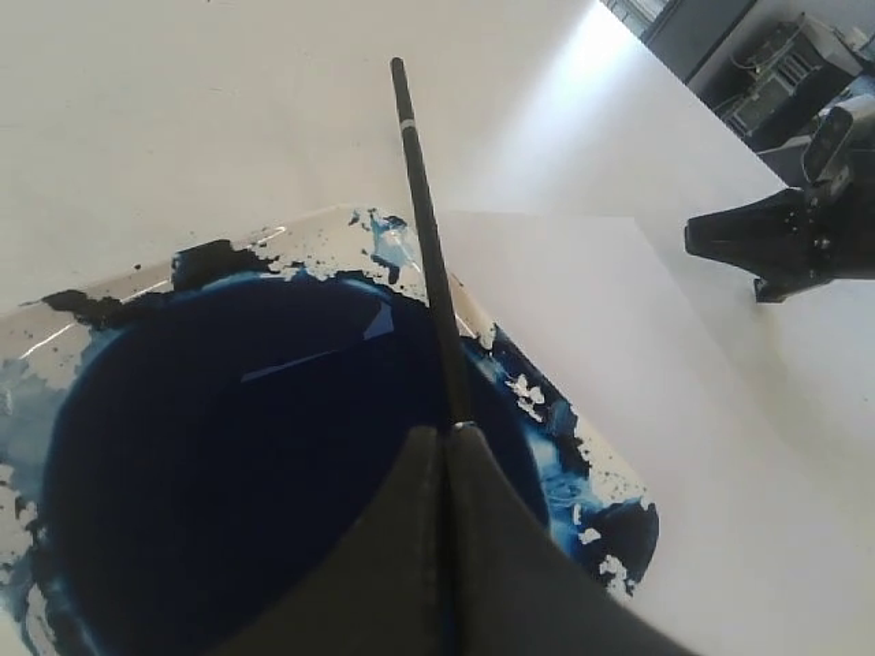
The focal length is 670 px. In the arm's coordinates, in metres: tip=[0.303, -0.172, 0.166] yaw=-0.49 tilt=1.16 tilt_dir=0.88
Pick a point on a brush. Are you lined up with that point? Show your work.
Brush: at (425, 220)
Where the gripper would land if lowered straight down: below the image
Offset right in the image ≈ 0.054 m
Offset up in the image ≈ 0.244 m
Image right, in the arm's axes = (cos(yaw), sin(yaw)) = (cos(-0.49), sin(-0.49)) = (0.882, -0.471)
Image up, in the arm's axes = (-sin(yaw), cos(yaw)) = (0.471, 0.882)
Move = offset right × image right + offset up × image up = 0.054 × (0.882, -0.471) + 0.244 × (0.471, 0.882) = (0.163, 0.190) m
Target = tip + move = (0.303, -0.172) + (0.163, 0.190) = (0.466, 0.018) m
Distance to move = √(0.163² + 0.190²) = 0.250 m
Lined up (within 0.02 m)? 0.250 ≥ 0.02, so no
